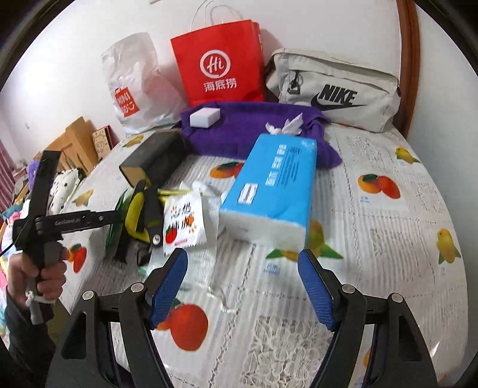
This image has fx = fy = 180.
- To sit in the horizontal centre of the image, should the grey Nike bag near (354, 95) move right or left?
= left
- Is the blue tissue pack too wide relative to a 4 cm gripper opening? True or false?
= True
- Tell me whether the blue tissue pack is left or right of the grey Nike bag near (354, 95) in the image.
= left
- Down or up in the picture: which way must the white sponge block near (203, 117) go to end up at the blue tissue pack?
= down
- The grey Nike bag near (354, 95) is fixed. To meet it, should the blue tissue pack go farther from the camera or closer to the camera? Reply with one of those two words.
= farther
